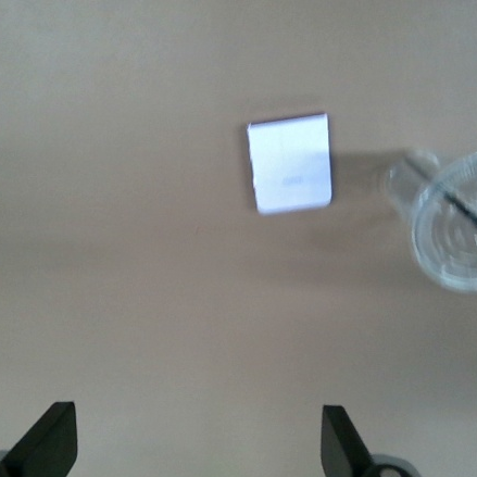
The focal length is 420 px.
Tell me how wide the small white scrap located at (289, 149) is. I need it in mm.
74 millimeters.

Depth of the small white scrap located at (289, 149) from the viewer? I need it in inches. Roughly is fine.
16 inches.

